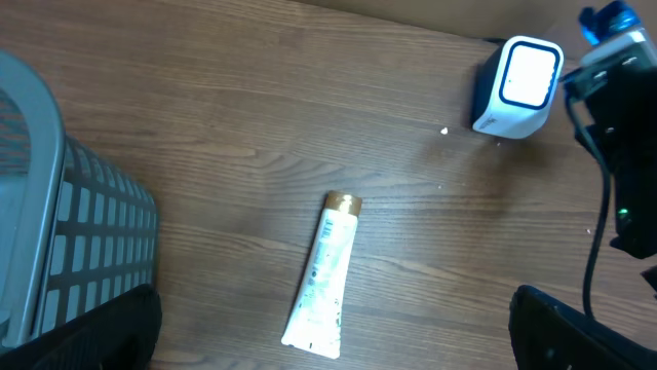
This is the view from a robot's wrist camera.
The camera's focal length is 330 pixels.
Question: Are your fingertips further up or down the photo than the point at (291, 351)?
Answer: up

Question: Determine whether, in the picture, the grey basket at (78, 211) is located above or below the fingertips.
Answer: above

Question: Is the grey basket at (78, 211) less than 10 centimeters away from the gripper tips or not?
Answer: no

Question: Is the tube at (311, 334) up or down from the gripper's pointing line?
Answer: down

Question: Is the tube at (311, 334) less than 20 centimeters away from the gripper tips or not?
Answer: no

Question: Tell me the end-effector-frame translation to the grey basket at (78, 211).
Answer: left by 18.3 centimeters, down by 5.0 centimeters and forward by 13.7 centimeters

